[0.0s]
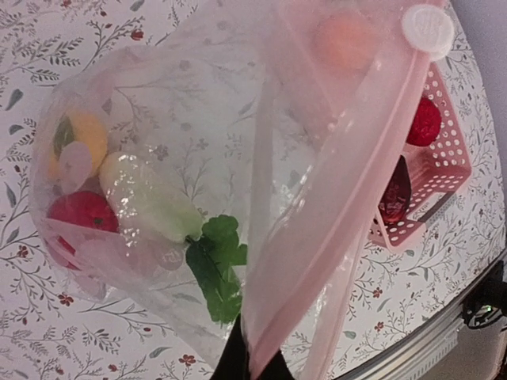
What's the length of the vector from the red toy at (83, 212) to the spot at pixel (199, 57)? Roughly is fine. 0.21 meters.
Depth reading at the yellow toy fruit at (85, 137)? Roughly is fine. 0.24 meters.
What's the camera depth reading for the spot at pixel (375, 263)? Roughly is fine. 0.35 meters.
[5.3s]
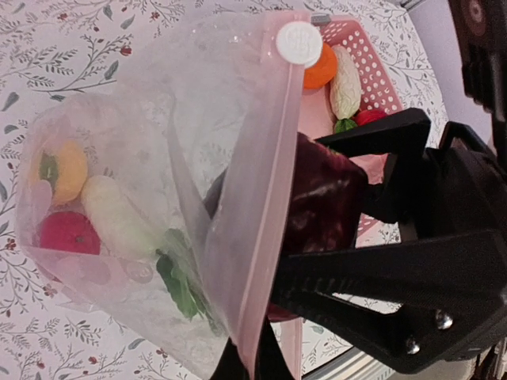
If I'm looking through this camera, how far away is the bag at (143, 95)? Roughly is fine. 0.30 meters.
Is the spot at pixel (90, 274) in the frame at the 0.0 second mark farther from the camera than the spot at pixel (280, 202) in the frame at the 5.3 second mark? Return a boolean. True
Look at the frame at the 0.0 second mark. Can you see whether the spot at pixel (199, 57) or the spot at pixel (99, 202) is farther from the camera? The spot at pixel (199, 57).
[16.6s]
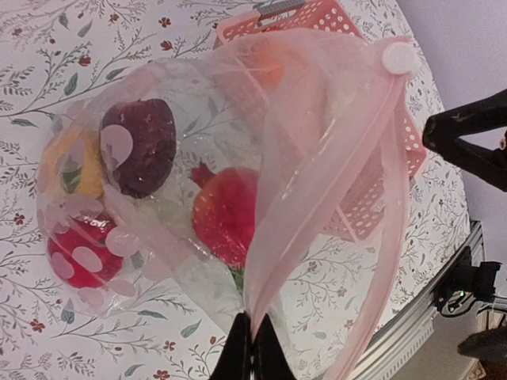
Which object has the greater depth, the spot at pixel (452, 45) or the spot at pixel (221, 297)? The spot at pixel (452, 45).
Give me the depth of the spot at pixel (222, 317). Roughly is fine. 0.30 meters.
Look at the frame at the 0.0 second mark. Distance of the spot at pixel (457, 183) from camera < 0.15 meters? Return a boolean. False
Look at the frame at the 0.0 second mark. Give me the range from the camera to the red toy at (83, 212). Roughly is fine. 0.23 meters.
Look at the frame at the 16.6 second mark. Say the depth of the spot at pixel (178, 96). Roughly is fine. 0.29 meters.
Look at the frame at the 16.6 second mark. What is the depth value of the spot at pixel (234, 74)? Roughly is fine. 0.30 meters.
